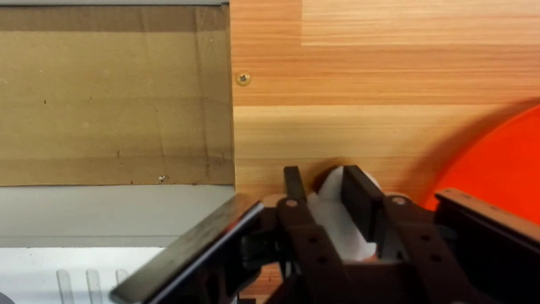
(1) Say the depth of the spot at [83, 128]. Measure in cm.
Solution: 28.6
(2) Depth to the spot at [471, 53], please. Measure in cm.
Solution: 17.6
(3) Say the depth of the spot at [305, 65]. Measure in cm.
Solution: 17.7
(4) Along the viewing direction, how far away is the spot at [2, 205]? Measure in cm.
Solution: 26.9
(5) Which is farther away in this picture, the spot at [170, 178] or the spot at [248, 94]?
Solution: spot at [170, 178]
(6) depth of the spot at [401, 35]
Measure in cm.
Solution: 17.4
